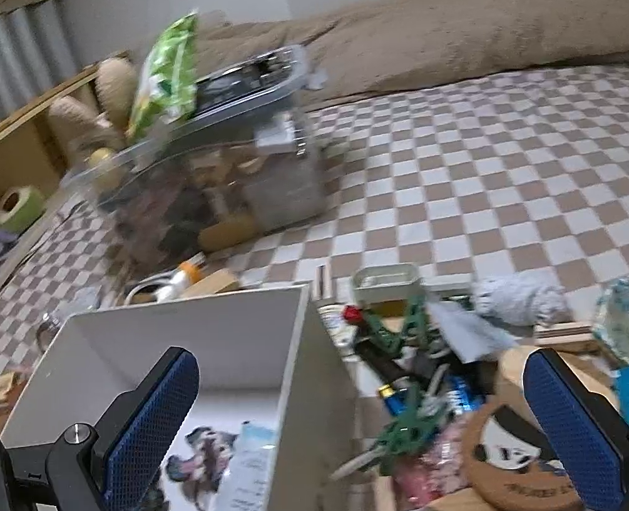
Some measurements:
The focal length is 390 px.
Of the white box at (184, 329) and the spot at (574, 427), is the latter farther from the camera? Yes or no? no
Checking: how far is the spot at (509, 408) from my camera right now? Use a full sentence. The camera sees the spot at (509, 408) at a depth of 21.6cm.
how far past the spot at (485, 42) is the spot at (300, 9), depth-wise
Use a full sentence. The spot at (300, 9) is more remote from the camera than the spot at (485, 42) by 32.5cm.
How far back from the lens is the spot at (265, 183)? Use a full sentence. From where the picture was taken, the spot at (265, 183) is about 50.4cm away.
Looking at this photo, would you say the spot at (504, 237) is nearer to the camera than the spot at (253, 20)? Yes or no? yes
